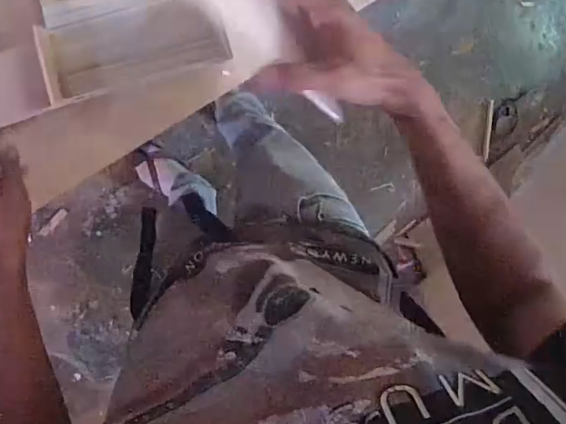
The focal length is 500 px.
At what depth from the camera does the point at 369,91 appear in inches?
14.95

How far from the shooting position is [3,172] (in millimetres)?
467

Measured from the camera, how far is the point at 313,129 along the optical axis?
4.576ft

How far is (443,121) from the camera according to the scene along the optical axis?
0.40 m

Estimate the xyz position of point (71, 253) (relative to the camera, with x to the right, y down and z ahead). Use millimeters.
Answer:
(-596, 136, 1346)

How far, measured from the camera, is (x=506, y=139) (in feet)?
5.51

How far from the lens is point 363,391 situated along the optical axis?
243 mm

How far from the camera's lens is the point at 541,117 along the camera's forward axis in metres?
1.73

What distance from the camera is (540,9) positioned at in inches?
64.10

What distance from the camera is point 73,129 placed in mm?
551
